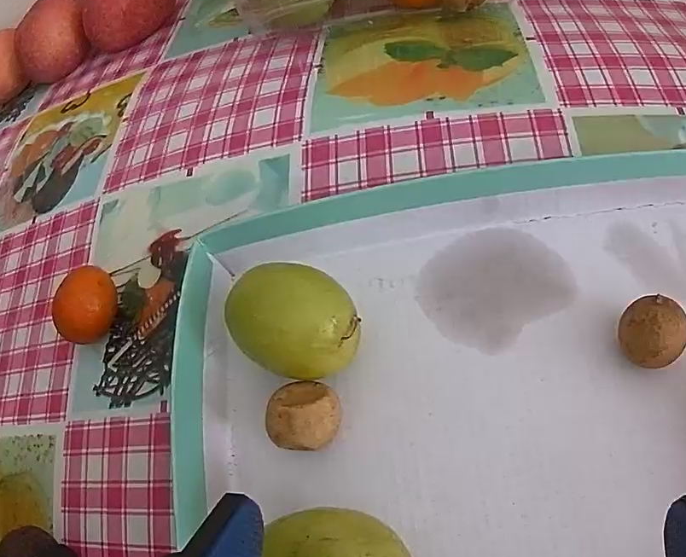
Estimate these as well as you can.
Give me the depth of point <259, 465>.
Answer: Looks like 18.5 centimeters.
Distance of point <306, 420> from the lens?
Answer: I'd estimate 16.7 centimeters.
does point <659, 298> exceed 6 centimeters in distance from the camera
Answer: yep
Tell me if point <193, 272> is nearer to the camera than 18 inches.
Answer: yep
